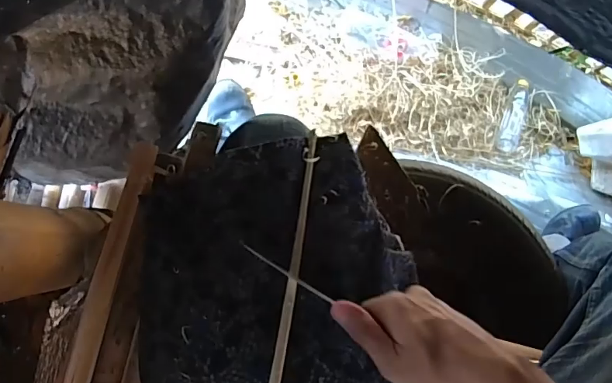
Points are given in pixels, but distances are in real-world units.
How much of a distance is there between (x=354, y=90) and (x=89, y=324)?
73.2cm

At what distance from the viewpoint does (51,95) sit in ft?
2.125

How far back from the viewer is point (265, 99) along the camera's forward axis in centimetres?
104.3

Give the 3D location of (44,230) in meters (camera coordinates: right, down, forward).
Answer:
(-0.200, 0.027, 0.326)

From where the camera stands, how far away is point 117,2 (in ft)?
1.688

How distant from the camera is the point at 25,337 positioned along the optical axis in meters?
0.465

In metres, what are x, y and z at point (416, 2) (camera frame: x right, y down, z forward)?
(0.273, -0.457, 1.071)

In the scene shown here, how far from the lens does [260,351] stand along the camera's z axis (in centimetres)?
33.7

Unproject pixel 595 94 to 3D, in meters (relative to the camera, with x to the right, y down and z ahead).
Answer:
(0.764, -0.271, 1.068)

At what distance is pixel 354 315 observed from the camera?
0.331m

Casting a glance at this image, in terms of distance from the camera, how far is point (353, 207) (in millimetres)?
414

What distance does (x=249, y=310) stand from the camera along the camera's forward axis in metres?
0.349

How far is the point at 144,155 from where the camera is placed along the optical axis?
43.1cm

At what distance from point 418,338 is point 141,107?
527mm
